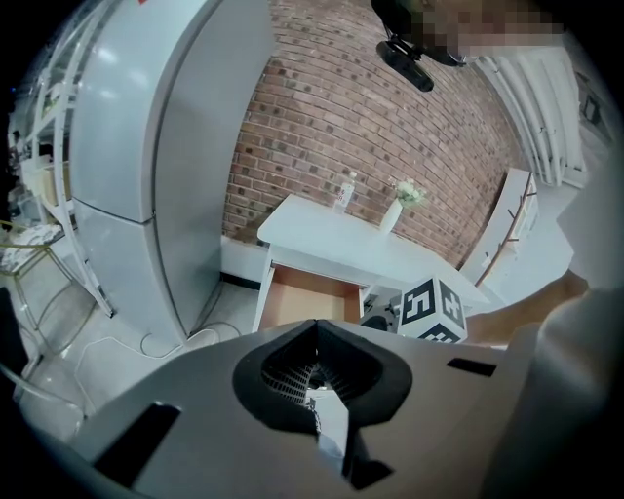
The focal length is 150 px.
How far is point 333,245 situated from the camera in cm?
36.7

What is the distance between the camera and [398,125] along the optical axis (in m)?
0.623

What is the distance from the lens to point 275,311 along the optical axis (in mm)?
413

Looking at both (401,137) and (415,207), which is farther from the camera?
(415,207)

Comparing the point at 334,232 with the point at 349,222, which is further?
the point at 349,222

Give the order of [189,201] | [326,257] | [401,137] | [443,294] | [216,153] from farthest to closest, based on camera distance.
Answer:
[401,137] > [216,153] > [189,201] > [326,257] > [443,294]

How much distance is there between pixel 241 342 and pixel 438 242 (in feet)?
4.735

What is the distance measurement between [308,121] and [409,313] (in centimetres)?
86.9

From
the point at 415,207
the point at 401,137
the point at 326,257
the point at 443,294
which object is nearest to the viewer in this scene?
the point at 443,294

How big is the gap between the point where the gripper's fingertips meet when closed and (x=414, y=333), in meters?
0.114

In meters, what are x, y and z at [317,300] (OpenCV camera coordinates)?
(0.015, 0.180, 0.481)

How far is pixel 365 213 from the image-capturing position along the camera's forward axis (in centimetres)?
87.2

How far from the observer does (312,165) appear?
0.724m

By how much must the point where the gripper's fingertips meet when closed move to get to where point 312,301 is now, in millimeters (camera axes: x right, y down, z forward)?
(-10, 127, 363)

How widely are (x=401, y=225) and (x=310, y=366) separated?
3.488 ft

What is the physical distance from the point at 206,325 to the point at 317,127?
4.031ft

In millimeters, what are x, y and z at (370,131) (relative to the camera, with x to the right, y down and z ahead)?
(308, -632, 645)

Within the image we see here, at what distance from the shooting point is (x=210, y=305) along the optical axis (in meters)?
0.771

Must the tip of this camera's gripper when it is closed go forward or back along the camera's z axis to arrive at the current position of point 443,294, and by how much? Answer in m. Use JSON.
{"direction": "forward", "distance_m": 0.022}

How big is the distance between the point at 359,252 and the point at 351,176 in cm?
46.1

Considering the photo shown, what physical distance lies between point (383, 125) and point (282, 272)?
91.4 centimetres

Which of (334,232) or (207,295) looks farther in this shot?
(207,295)

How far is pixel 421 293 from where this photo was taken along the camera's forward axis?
0.154 meters

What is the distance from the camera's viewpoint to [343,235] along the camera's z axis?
0.465 metres

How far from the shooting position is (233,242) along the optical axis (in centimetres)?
87.4

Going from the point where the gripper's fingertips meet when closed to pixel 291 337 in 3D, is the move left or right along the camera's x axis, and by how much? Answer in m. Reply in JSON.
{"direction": "left", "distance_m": 0.020}

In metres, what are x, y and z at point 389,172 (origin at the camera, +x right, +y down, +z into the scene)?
(0.451, -0.447, 0.756)
